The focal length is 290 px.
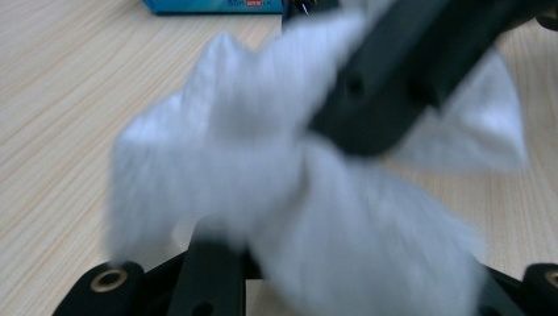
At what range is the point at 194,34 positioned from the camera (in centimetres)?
23.4

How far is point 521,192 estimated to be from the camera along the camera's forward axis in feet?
0.471

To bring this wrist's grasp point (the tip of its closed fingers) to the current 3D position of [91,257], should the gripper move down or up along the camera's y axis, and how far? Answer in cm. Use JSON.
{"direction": "down", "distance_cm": 3.8}

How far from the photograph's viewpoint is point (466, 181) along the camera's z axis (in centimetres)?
14.8

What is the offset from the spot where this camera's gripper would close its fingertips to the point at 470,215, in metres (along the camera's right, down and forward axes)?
(0.083, 0.020, 0.024)

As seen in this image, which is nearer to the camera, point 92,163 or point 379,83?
point 379,83

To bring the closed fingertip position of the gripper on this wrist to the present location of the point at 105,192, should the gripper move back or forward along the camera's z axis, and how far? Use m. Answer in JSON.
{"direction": "forward", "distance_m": 0.036}

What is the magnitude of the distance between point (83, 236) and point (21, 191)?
5.0cm

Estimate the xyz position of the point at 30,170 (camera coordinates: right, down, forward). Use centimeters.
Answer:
(-14.0, 0.7, 15.9)

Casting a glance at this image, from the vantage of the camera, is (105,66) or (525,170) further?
(105,66)

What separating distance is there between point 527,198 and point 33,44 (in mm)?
356

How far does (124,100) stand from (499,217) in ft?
0.743

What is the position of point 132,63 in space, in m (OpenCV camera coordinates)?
(-0.110, -0.071, 0.213)

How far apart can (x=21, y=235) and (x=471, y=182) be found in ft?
0.743

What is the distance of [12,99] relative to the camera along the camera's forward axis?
19.4 centimetres

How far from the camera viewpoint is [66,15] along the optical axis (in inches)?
10.20

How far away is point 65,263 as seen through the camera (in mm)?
129

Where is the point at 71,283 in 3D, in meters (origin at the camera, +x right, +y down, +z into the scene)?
(-0.091, 0.055, 0.124)

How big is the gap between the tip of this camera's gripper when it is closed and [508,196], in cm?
11.0

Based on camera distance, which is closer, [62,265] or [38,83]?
[62,265]

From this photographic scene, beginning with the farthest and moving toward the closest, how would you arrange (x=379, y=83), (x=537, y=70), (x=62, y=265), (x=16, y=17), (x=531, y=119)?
(x=16, y=17)
(x=537, y=70)
(x=531, y=119)
(x=62, y=265)
(x=379, y=83)

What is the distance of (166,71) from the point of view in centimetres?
20.7

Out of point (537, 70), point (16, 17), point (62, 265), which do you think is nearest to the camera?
point (62, 265)

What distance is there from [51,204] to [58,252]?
29 mm

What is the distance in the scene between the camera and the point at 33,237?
0.448ft

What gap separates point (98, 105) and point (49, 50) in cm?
9.1

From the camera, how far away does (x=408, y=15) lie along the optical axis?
4.6 centimetres
